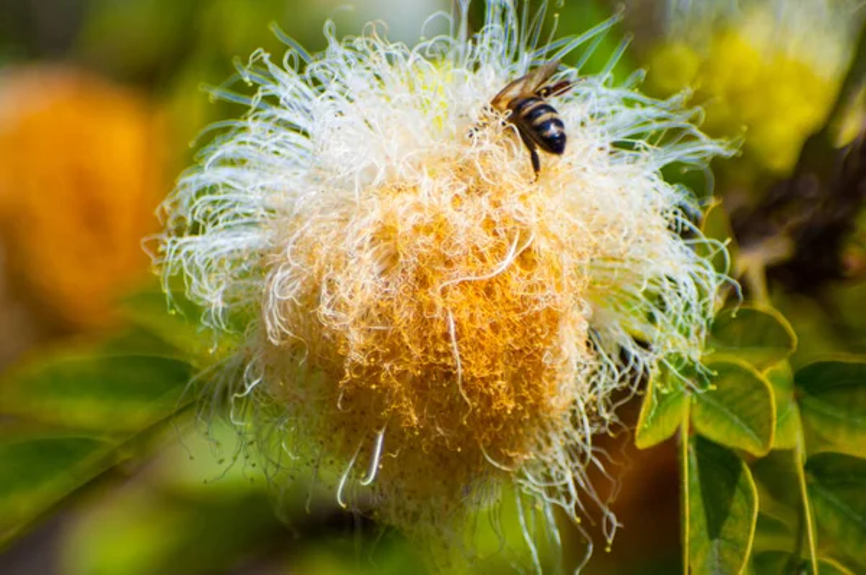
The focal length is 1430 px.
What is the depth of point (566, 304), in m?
0.164
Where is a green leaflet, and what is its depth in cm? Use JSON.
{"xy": [736, 408], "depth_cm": 16.4}
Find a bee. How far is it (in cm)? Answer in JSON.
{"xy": [534, 111], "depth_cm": 16.3}
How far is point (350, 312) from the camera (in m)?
0.160
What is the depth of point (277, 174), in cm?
17.8
